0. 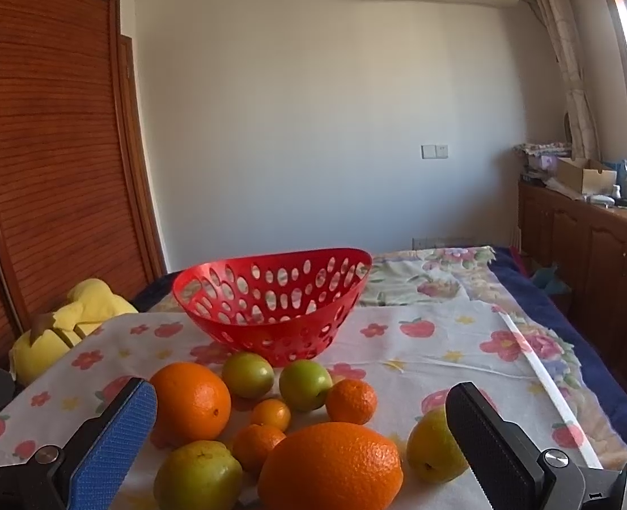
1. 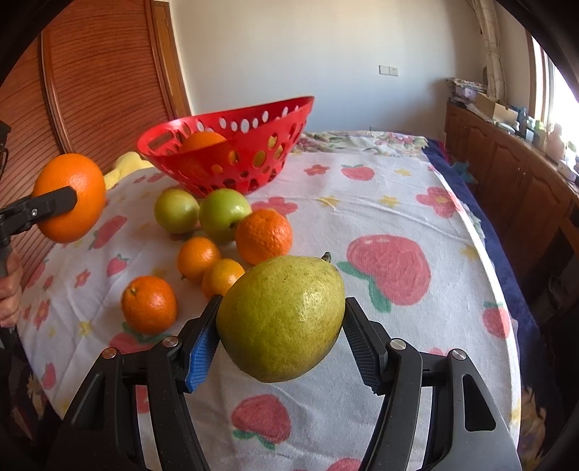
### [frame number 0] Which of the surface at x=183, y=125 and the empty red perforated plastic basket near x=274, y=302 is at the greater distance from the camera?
The surface at x=183, y=125

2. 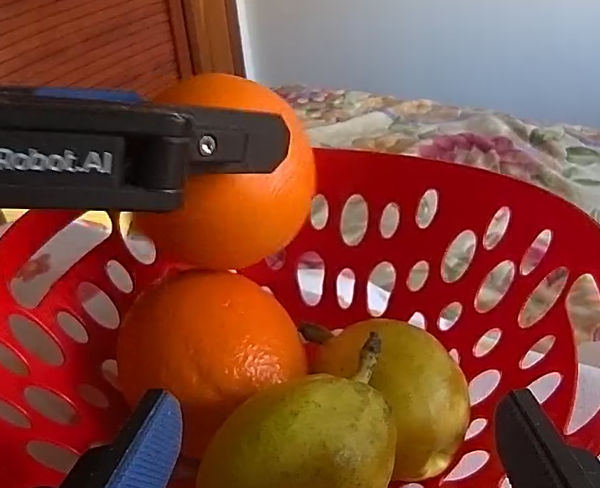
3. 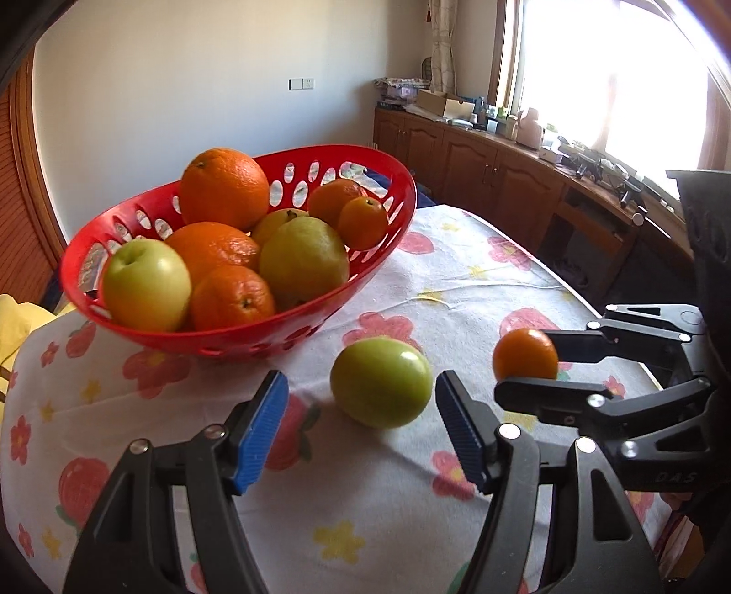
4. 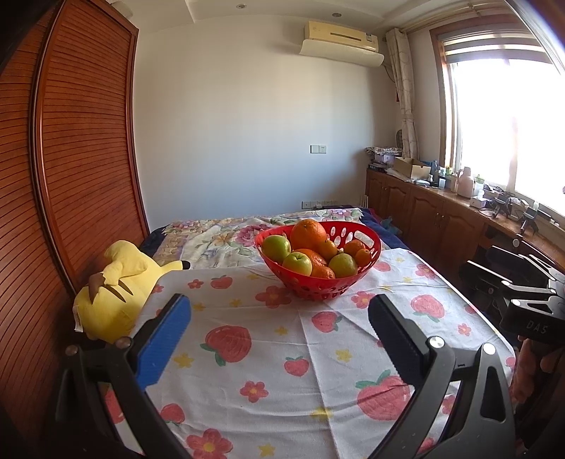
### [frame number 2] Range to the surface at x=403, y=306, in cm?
25.8 centimetres

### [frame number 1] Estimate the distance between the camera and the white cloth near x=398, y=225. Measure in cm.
20.5 centimetres

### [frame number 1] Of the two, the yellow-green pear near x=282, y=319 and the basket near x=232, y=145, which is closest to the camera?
The yellow-green pear

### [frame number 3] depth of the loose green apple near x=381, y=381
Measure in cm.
13.1 centimetres

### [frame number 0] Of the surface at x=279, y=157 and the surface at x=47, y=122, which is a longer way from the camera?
The surface at x=279, y=157

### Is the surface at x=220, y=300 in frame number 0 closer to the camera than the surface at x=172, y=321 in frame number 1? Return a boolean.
False

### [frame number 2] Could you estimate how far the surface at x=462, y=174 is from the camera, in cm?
23.8 centimetres

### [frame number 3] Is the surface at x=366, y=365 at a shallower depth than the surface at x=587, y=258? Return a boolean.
True

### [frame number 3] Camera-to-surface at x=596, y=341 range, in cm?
11.1 centimetres

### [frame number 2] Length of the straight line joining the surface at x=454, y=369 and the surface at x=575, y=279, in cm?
5.8 centimetres

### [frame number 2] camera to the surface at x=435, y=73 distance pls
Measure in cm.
194.5 centimetres

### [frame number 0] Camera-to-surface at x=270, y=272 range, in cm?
53.6 centimetres

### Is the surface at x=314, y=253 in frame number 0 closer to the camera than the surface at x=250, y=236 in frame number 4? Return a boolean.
True

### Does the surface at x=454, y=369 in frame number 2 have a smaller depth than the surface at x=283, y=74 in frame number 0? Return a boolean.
True

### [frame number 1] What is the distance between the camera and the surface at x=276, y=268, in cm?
9.4 centimetres

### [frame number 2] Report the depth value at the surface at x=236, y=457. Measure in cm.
13.9 centimetres

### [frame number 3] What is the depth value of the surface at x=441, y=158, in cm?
148.2 centimetres

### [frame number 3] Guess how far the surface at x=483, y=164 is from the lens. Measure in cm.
123.5 centimetres

